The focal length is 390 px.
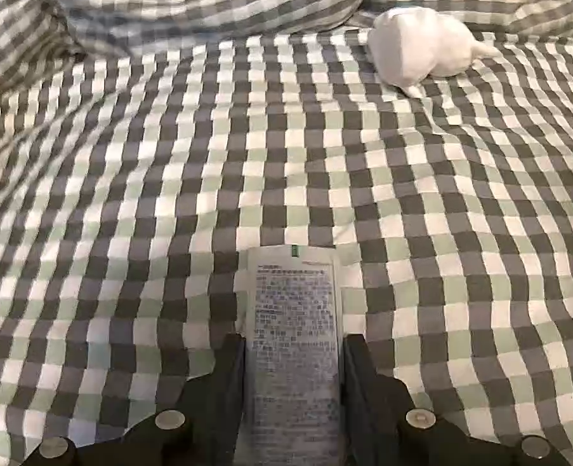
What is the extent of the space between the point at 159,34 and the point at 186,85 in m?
0.063

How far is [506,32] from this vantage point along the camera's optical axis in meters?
0.228

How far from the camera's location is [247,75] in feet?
0.730

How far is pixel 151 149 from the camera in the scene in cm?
19.0

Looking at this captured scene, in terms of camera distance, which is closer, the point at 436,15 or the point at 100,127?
the point at 436,15

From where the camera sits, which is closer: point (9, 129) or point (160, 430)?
point (160, 430)

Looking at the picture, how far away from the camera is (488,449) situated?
6.6cm

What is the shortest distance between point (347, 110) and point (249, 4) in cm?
11.0

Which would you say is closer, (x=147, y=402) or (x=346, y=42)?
(x=147, y=402)

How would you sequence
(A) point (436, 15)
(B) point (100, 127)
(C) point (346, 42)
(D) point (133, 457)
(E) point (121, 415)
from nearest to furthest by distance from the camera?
(D) point (133, 457)
(E) point (121, 415)
(A) point (436, 15)
(B) point (100, 127)
(C) point (346, 42)

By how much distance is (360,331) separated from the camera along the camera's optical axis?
12.3 cm

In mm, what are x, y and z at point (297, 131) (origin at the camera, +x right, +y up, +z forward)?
(6, 51, 191)

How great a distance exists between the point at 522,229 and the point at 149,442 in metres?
0.158

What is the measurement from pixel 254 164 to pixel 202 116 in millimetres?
50

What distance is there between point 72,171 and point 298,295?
14.4cm

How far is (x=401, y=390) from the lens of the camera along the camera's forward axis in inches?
3.50

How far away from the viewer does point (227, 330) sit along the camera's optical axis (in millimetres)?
126

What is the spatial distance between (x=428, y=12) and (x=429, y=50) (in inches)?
0.89

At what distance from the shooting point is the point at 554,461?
0.056 m

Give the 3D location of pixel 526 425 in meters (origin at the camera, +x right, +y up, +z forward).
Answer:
(0.077, -0.061, 0.097)

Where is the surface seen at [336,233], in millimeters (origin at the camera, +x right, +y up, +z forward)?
(19, 0, 151)

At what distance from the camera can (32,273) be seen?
0.147 m

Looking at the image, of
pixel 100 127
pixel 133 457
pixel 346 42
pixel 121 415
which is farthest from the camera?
pixel 346 42
